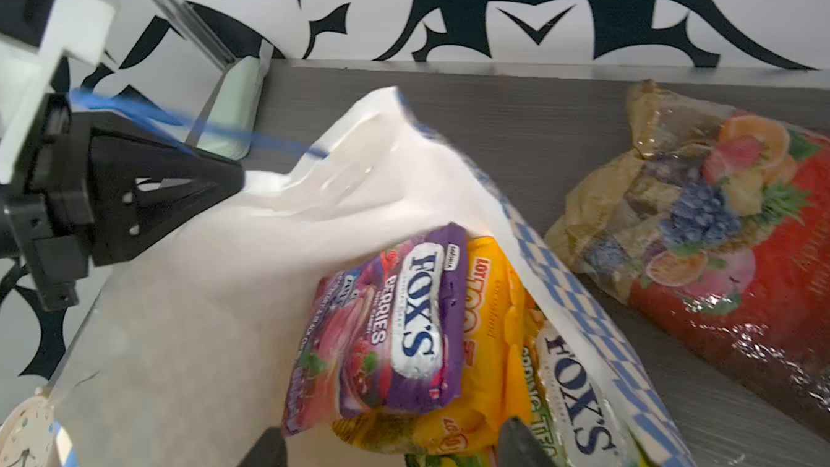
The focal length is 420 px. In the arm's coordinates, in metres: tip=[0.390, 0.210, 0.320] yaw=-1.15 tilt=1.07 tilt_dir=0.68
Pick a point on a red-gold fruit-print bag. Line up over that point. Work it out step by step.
Red-gold fruit-print bag: pixel (790, 287)
Going straight down, the gripper lands at: (548, 459)
Gap right in the picture ≈ 0.174 m
Gap up in the picture ≈ 0.087 m
Picture right, in the arm's axes = (cos(yaw), sin(yaw)) = (cos(-1.15), sin(-1.15)) = (0.408, -0.913)
Picture up, in the arm's axes = (-sin(yaw), cos(yaw)) = (0.913, 0.408)
Move = gap right × picture right + gap up × picture up = 0.174 × (0.408, -0.913) + 0.087 × (0.913, 0.408) = (0.150, -0.123) m
Goal = tip + move = (0.390, 0.210) + (0.150, -0.123) = (0.540, 0.087) m
Distance to move = √(0.150² + (-0.123)²) = 0.194 m
Lined up before the move (within 0.02 m)? 0.194 ≥ 0.02, so no
